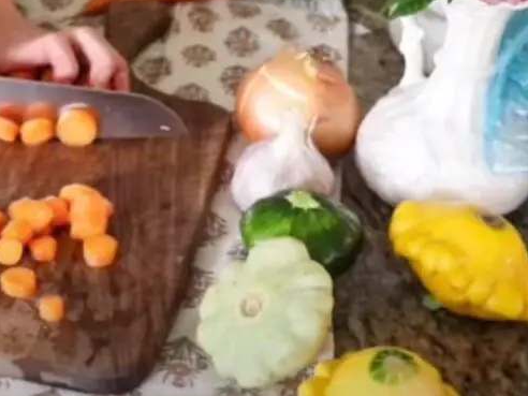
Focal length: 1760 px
Give me the width of the yellow onion at (301, 99), please. Measure in meters.
0.09 m
Need depth of the white ceramic vase at (441, 117) from the camera. Measure in meters.
1.17 m
